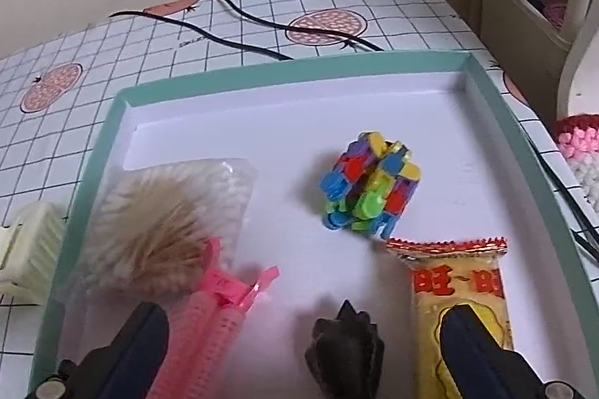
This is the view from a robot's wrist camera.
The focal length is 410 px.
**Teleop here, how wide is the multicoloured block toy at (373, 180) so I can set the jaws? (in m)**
0.036m

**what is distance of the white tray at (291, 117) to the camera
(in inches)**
9.9in

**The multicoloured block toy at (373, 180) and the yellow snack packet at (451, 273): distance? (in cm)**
5.2cm

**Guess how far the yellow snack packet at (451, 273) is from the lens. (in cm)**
14.9cm

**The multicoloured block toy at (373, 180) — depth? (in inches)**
6.8in

